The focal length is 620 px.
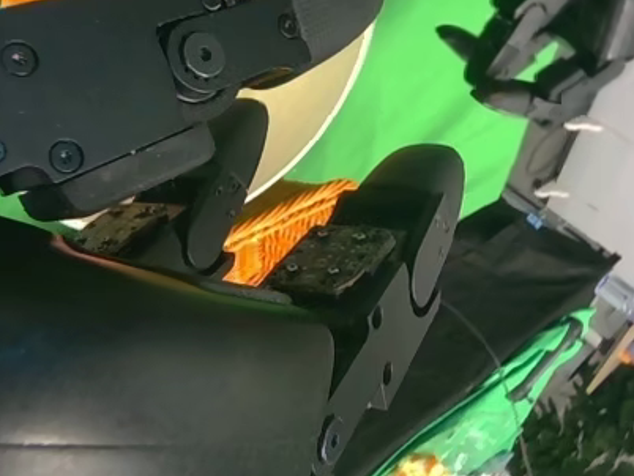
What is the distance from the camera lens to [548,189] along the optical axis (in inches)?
104.58

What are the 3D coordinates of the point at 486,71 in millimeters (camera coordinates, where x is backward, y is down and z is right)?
(-366, -102, 104)

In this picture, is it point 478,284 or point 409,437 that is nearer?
point 409,437

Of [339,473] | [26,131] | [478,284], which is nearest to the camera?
[26,131]

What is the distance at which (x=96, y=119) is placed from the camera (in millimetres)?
71

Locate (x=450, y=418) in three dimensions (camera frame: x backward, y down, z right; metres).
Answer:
(-0.971, 0.281, 0.209)

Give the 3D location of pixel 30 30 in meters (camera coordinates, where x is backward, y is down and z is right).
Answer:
(-0.065, -0.022, -0.031)

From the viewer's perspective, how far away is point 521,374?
1051 millimetres

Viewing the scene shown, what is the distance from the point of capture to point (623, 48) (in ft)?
1.16

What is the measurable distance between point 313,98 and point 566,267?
3.088 ft

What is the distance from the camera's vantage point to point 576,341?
119.2 cm

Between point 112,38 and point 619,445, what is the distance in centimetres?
434.9

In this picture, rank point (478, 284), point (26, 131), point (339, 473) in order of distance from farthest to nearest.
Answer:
point (478, 284), point (339, 473), point (26, 131)

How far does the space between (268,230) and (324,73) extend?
0.362ft

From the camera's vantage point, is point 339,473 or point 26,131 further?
point 339,473

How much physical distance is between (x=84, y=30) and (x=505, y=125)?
710mm

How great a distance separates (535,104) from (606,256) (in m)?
0.93

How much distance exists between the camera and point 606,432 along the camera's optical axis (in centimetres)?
380.1

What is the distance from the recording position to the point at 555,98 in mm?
363

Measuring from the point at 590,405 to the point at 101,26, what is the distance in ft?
14.15

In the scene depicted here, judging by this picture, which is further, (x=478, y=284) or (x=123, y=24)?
(x=478, y=284)

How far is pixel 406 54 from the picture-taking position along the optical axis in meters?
0.52

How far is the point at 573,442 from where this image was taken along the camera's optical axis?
12.364 feet
